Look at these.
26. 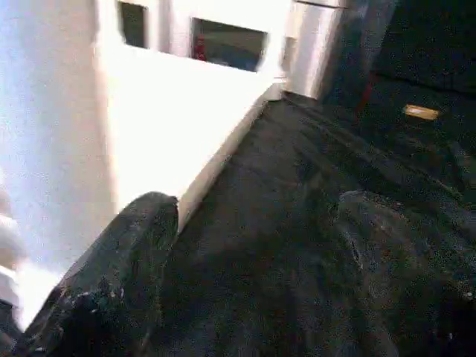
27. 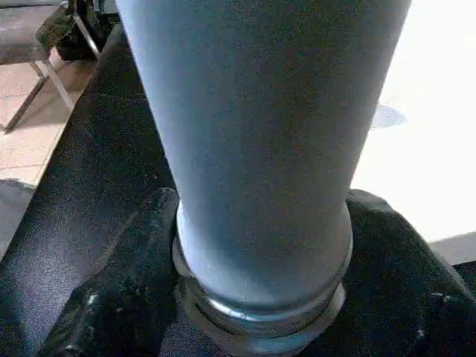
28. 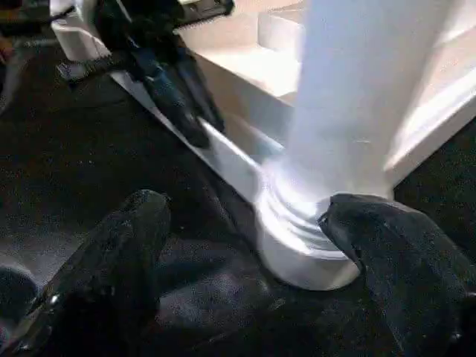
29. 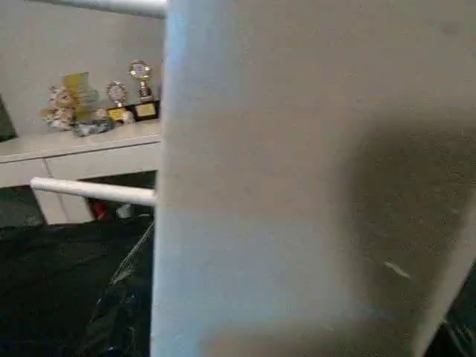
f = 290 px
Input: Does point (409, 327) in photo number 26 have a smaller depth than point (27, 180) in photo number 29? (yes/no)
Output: Yes.
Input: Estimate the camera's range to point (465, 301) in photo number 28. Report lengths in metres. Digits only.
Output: 0.053
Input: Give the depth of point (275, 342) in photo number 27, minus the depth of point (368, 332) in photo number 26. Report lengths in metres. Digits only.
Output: -0.079
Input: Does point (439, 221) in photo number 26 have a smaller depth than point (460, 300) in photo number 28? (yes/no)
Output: No.
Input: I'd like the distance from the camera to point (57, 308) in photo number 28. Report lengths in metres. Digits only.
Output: 0.057
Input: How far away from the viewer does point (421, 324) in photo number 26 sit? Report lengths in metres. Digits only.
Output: 0.068
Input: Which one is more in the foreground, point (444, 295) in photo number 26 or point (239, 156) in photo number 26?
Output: point (444, 295) in photo number 26
